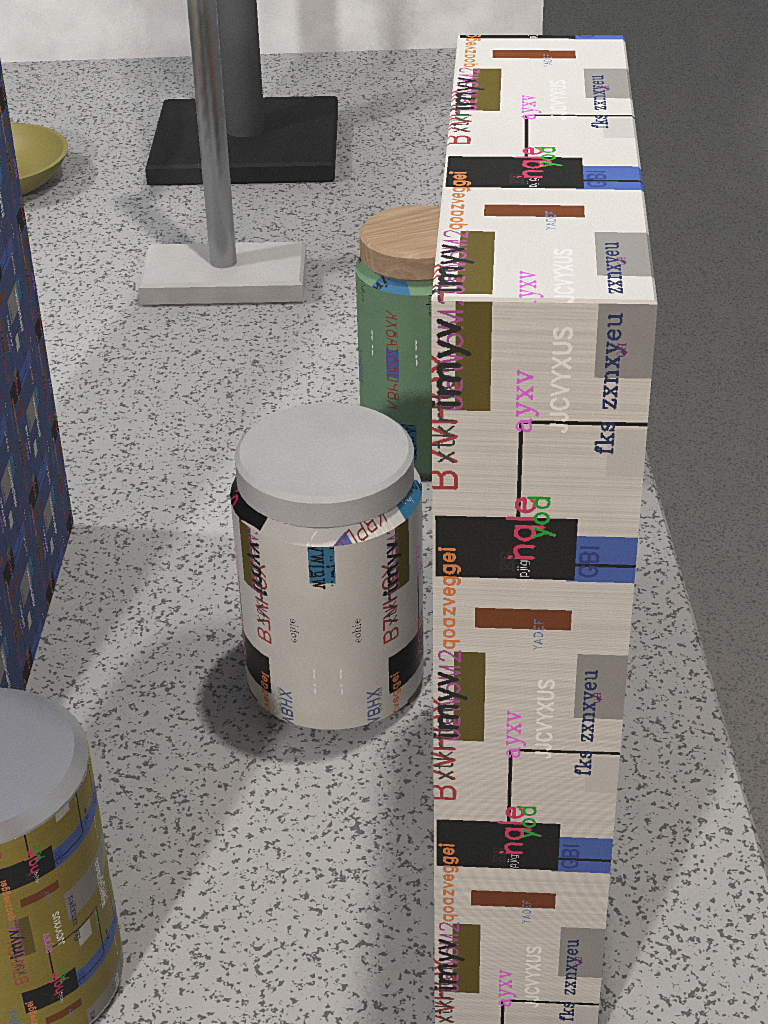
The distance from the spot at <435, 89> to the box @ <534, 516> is 890 mm.
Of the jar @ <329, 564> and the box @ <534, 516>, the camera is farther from the jar.
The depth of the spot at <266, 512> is 649 mm.
